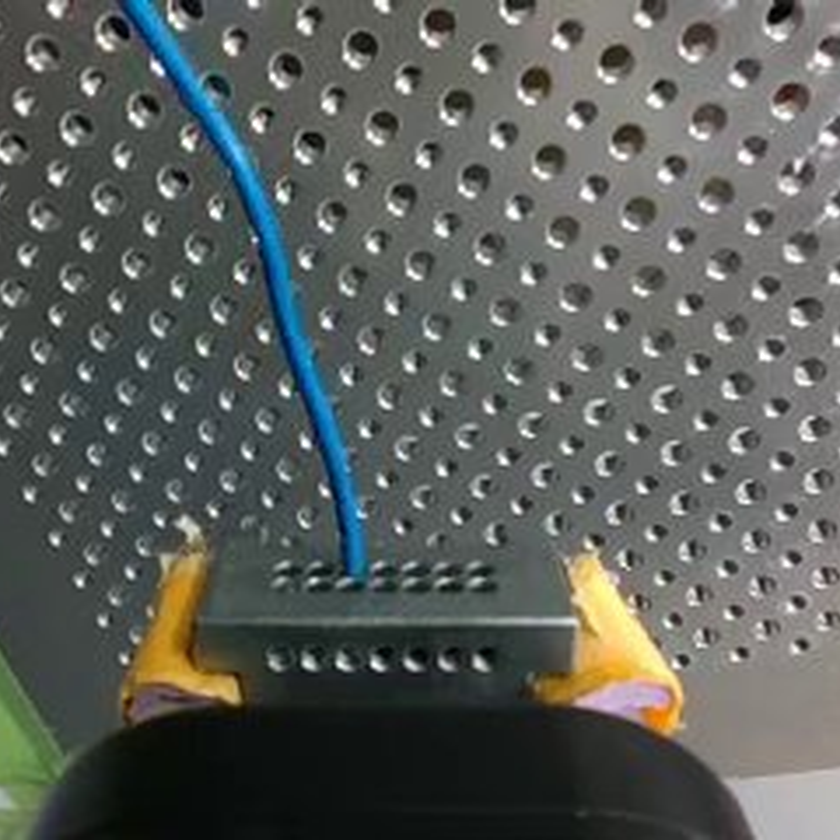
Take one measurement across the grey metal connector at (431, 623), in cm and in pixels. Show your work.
Real size ≈ 4.0 cm
Opposite edges: (197, 623), (575, 623)
Apparent size = 575 - 197 = 378 px
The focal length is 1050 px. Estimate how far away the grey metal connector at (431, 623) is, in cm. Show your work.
Depth = focal length × real size / apparent size = 1050 × 4.0 / 378 = 11.1 cm
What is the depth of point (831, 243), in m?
0.284
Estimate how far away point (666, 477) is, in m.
0.332
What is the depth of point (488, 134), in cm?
27.6
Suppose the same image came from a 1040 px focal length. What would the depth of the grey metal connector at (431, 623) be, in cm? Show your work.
Depth = focal length × real size / apparent size = 1040 × 4.0 / 378 = 11.0 cm
